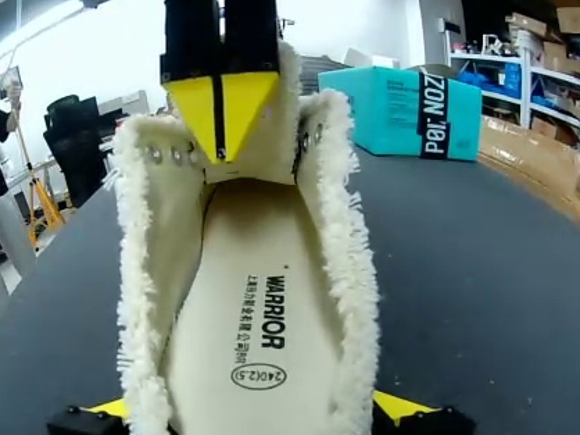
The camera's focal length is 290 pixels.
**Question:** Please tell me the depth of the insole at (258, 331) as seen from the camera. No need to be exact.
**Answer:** Around 9 centimeters

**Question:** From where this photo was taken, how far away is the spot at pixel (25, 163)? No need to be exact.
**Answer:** Around 209 centimeters

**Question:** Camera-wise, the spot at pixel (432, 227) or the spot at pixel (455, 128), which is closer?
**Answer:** The spot at pixel (432, 227)

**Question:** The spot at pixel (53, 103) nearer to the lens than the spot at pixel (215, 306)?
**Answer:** Nope

